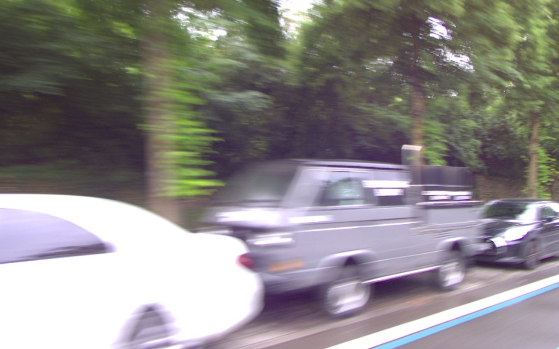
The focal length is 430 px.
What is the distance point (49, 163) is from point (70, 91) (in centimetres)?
229

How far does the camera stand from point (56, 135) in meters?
12.6

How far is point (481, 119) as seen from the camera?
2501 cm

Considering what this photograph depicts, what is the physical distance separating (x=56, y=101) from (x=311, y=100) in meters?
9.09

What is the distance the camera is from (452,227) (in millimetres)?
6633

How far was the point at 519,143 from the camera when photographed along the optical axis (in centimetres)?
2489

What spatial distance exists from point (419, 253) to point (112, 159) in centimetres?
1049

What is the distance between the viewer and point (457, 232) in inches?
264

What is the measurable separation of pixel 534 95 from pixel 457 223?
463 inches

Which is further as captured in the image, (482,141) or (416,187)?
(482,141)

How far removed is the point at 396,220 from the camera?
5.71 m

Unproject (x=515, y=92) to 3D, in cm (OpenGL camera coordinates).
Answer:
(859, 287, -1566)

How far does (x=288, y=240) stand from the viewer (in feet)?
15.2

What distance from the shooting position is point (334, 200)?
5.82 m

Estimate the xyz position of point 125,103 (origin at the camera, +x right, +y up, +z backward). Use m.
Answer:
(-4.11, 1.83, -11.64)

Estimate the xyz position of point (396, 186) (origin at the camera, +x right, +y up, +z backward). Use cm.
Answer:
(164, -16, -597)

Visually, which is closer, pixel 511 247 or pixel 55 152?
pixel 511 247

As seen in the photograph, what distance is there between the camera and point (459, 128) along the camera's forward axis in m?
22.8

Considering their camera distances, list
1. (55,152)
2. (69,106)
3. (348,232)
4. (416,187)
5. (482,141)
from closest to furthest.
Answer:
(348,232), (416,187), (55,152), (69,106), (482,141)

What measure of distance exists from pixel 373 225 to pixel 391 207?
0.45 meters

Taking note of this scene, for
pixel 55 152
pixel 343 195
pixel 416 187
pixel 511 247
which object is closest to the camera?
pixel 343 195

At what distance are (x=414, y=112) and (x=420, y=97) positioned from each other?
428 millimetres

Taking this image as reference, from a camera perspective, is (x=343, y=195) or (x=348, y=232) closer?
(x=348, y=232)
